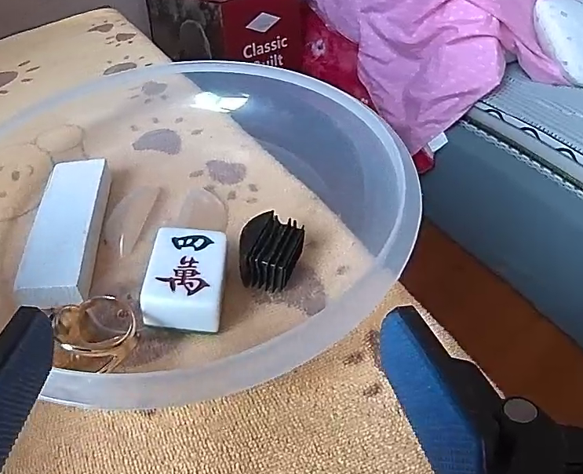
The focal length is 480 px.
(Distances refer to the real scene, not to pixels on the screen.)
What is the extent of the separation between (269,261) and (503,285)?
3.520 ft

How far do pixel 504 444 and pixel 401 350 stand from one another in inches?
1.46

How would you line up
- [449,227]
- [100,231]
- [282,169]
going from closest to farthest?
[100,231] → [282,169] → [449,227]

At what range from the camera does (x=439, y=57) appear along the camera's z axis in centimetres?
101.1

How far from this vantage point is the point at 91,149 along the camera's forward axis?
0.28 meters

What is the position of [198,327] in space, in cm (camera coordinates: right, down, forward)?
(-3.4, 3.4, 17.6)

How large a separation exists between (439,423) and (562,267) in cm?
102.4

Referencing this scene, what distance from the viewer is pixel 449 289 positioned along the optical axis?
1114 mm

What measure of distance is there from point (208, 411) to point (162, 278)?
0.05 metres

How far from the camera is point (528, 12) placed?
97.9cm

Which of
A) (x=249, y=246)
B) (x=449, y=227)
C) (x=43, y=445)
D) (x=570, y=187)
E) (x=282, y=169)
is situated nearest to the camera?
(x=43, y=445)

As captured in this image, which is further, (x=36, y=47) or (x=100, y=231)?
(x=36, y=47)

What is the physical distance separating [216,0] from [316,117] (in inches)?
45.19

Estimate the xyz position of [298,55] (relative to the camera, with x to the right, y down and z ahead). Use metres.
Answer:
(0.032, -0.562, 1.438)

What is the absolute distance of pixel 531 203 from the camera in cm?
96.6

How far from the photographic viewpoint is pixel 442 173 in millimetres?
1159

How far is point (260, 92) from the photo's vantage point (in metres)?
0.28

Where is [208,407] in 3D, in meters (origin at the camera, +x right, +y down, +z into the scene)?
(-0.027, 0.060, 0.159)

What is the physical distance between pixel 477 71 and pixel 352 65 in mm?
429

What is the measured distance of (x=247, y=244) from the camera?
0.628 ft

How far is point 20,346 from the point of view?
0.09 metres

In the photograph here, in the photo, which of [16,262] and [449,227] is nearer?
[16,262]
